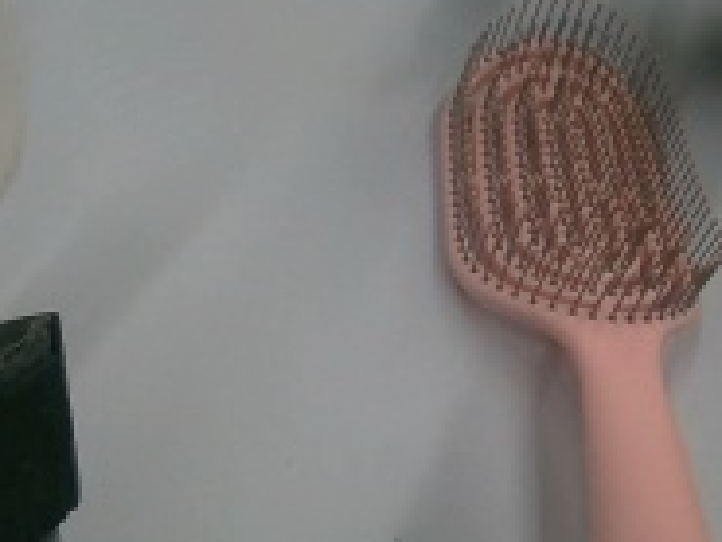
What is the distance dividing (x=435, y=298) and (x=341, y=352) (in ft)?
0.104

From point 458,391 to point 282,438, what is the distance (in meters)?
0.045

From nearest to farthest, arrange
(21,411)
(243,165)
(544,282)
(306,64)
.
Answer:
1. (21,411)
2. (544,282)
3. (243,165)
4. (306,64)

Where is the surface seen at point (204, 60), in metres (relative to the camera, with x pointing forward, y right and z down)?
(0.286, -0.051, -0.070)

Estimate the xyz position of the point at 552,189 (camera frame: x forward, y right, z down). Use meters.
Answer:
(0.245, 0.056, -0.024)

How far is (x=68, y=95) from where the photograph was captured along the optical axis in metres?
0.266

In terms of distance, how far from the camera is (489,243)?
22.9cm

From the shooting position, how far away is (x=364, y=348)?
0.704 feet

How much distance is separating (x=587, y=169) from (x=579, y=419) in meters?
0.092

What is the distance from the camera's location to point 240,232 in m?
0.236

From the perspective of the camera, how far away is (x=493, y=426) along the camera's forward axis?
20.4 centimetres

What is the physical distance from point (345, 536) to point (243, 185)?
11.0 cm

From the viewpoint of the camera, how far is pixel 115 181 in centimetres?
24.4

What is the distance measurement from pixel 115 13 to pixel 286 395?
0.165 metres

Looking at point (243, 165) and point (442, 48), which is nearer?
point (243, 165)

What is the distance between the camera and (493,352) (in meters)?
0.219

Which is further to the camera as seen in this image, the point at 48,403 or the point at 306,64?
the point at 306,64

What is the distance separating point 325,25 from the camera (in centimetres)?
30.6

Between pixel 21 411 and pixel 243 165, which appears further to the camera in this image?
pixel 243 165

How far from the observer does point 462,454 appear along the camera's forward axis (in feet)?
0.650

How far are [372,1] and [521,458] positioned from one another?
19.1 centimetres

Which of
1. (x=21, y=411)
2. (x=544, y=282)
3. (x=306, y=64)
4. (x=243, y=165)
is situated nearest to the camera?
(x=21, y=411)

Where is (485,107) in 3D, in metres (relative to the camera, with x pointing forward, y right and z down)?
(0.267, 0.040, -0.052)
